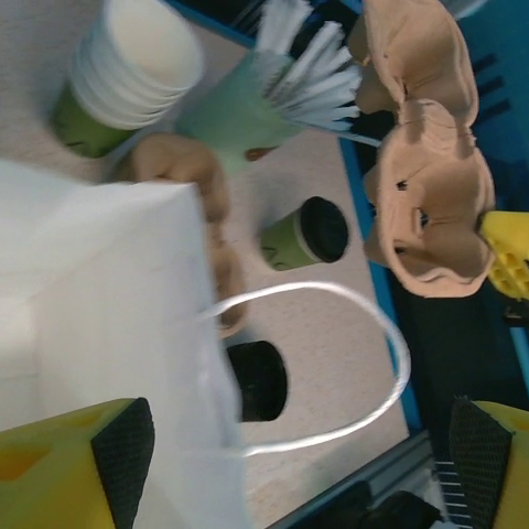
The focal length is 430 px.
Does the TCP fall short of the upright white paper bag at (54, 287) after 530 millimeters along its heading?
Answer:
Nope
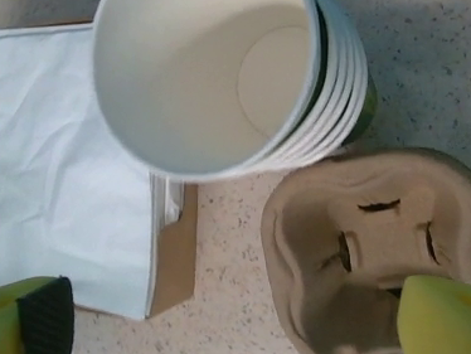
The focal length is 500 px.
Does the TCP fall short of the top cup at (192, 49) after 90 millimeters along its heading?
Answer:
Yep
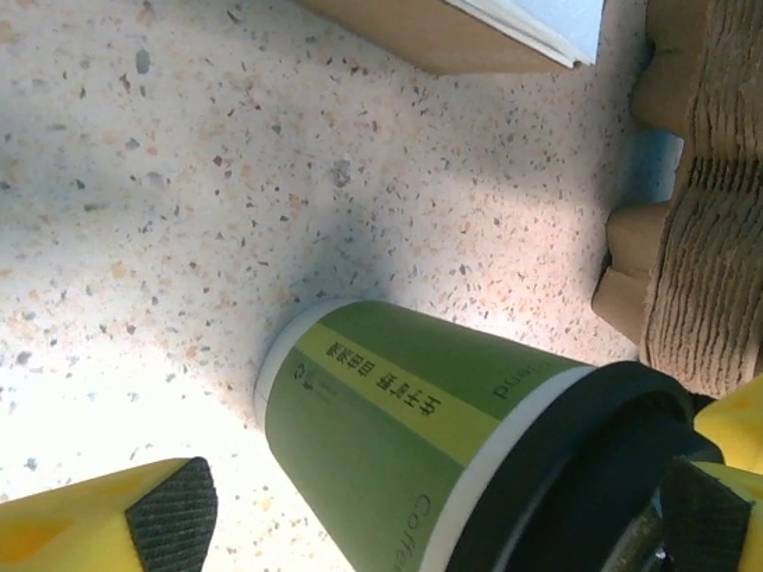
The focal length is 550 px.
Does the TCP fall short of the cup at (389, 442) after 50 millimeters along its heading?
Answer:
Nope
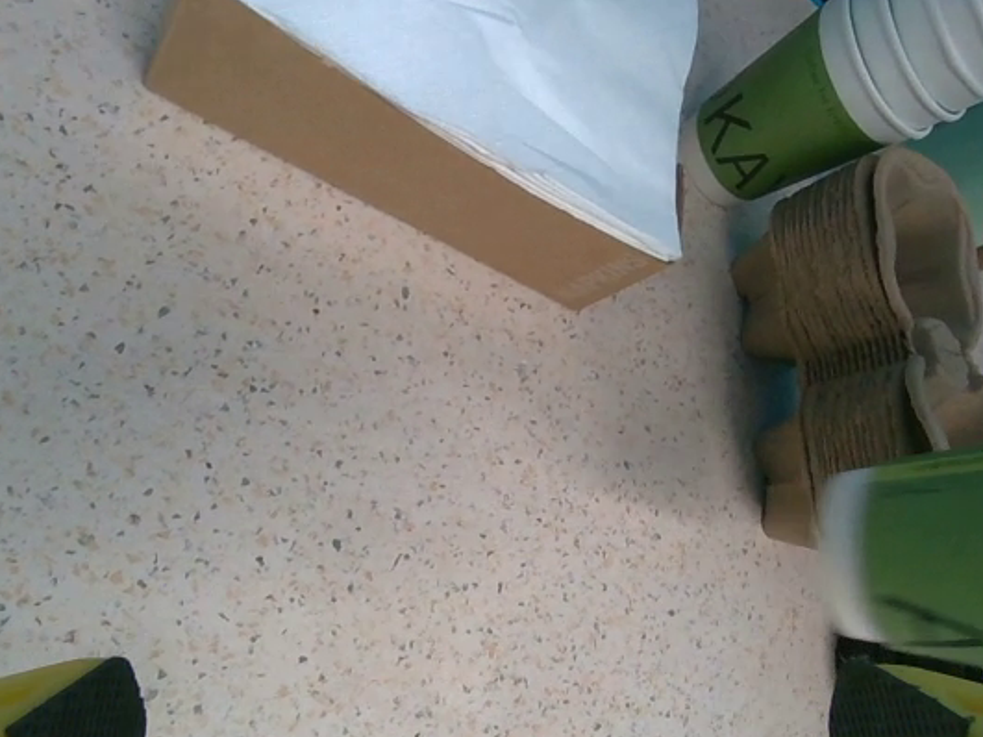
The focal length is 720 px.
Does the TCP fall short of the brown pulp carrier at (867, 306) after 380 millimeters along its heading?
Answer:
Nope
